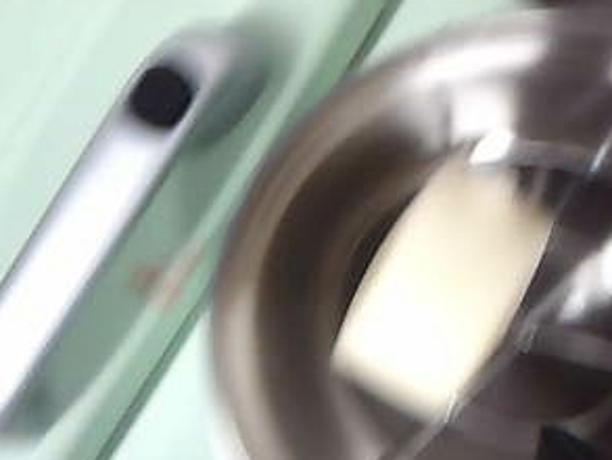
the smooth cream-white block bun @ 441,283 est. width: 36 millimetres
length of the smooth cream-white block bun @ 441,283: 65 millimetres
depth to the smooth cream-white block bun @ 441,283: 231 millimetres
